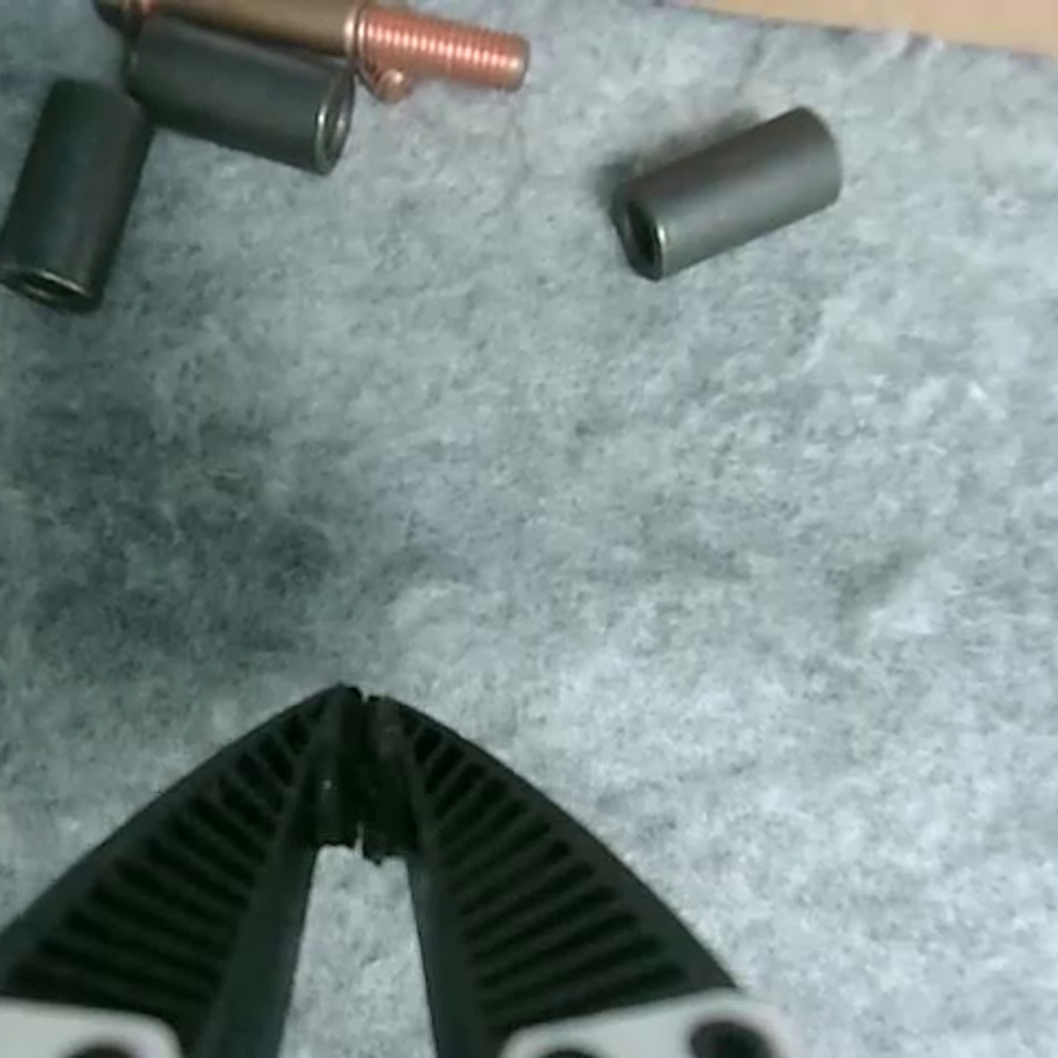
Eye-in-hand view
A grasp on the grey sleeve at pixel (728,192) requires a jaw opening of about 17 millimetres.
